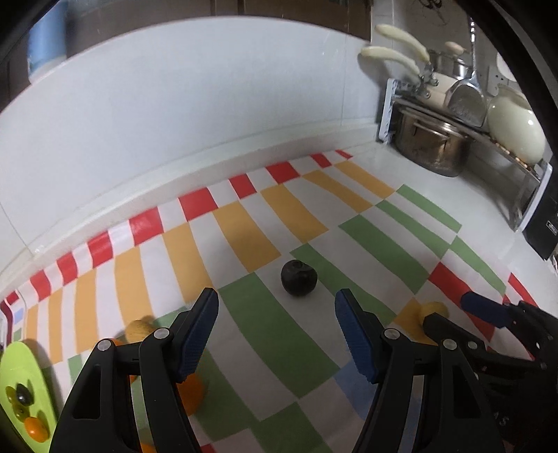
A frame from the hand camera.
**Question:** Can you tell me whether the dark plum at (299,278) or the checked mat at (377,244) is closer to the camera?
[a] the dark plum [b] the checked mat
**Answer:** a

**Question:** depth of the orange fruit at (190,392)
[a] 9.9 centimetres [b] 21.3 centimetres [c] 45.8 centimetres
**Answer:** a

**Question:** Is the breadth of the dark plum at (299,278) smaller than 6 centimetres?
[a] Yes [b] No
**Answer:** a

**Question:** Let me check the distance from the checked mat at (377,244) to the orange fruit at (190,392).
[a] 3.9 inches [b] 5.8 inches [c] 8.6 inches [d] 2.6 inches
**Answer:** c

